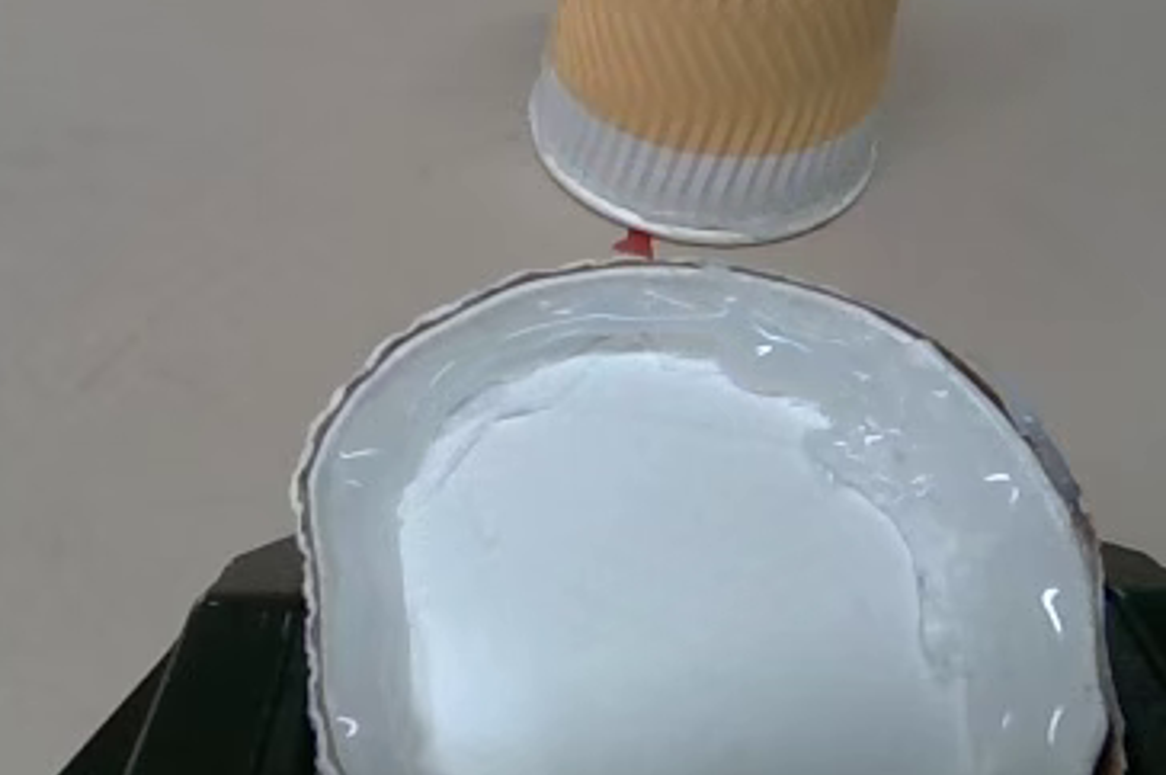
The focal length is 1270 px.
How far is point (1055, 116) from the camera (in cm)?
26.1
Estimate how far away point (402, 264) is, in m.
0.225
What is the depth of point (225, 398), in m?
0.203
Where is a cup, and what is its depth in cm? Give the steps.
Pixel: (706, 664)
Edges: (318, 767), (1118, 717)
Size in pixels = √((1118 - 318)² + (767 - 717)²) = 802 px
Physical size ≈ 4.4 cm
Distance = focal length · physical size / size in pixels = 1270 · 4.4 / 802 = 7.0 cm
